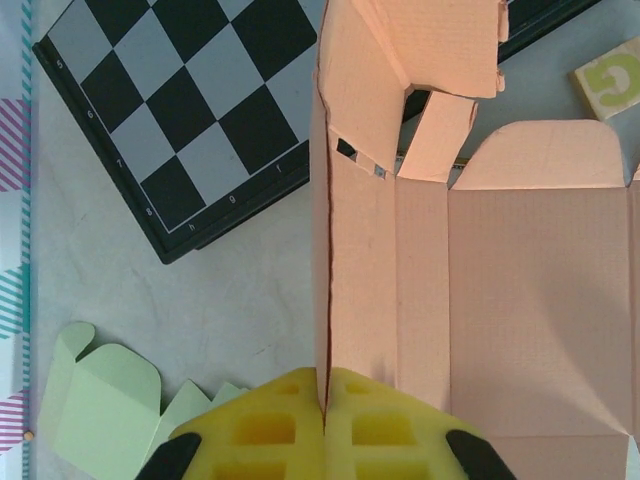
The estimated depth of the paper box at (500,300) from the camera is 21.8 centimeters.
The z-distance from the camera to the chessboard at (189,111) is 24.9 centimeters.
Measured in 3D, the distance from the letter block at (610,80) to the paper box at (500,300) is 12.5 centimeters.
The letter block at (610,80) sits 19.8 centimeters from the camera.
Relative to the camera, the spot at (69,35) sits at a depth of 26.4 centimeters.
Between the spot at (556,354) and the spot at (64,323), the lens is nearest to the spot at (556,354).
